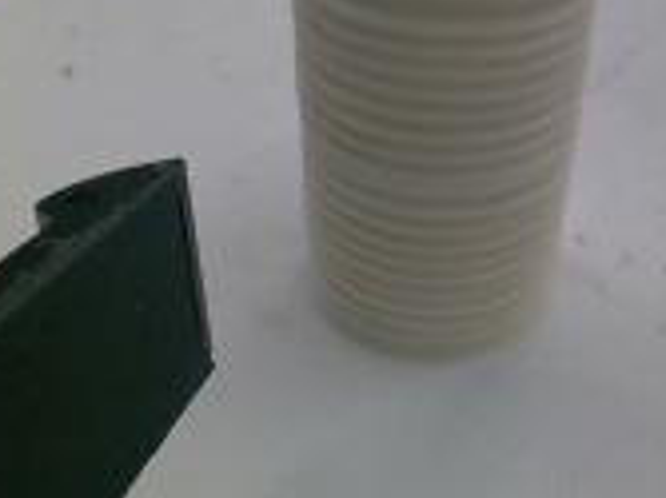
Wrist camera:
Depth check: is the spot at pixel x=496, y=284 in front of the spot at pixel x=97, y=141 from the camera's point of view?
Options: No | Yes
Yes
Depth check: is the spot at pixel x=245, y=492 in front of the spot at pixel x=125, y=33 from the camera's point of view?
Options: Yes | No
Yes
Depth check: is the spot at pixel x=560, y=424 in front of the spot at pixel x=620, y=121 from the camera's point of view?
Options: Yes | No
Yes
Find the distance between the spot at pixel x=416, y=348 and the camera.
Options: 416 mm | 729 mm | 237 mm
237 mm
